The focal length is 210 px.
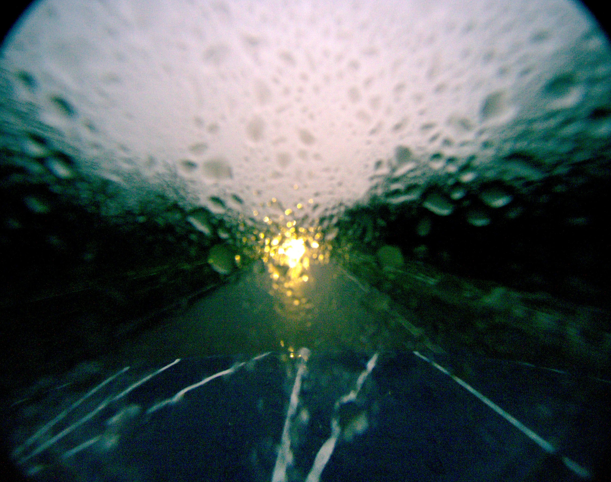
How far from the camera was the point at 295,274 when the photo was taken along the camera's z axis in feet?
34.7

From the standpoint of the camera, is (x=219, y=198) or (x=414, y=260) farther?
(x=219, y=198)

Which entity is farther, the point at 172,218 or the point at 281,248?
the point at 281,248

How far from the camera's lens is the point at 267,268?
12.8 metres

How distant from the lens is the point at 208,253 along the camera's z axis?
2586cm

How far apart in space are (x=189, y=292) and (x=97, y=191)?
49.7 meters

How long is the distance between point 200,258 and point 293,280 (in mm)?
18030

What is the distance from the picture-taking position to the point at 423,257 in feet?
51.6

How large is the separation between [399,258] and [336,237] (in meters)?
29.5

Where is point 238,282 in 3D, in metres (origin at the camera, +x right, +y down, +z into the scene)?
(-2.83, 1.61, 8.84)

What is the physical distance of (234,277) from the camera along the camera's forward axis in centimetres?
1021

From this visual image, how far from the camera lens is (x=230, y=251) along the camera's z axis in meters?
33.1

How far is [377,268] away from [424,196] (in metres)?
8.27

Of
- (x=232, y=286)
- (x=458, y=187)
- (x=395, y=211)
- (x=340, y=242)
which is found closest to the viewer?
(x=232, y=286)

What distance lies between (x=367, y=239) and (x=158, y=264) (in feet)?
81.6

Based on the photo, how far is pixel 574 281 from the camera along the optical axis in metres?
6.92

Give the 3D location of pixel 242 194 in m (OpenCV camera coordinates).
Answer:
(-12.34, -9.38, 41.43)

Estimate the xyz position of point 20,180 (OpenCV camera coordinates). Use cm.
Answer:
(-1147, -251, 859)

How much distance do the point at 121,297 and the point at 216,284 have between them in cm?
402

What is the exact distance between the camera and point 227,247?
106 ft

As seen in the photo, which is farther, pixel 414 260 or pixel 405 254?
pixel 405 254

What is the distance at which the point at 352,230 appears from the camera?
35566mm

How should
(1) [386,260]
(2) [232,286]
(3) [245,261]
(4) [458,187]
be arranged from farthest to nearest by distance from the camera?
1. (1) [386,260]
2. (3) [245,261]
3. (4) [458,187]
4. (2) [232,286]
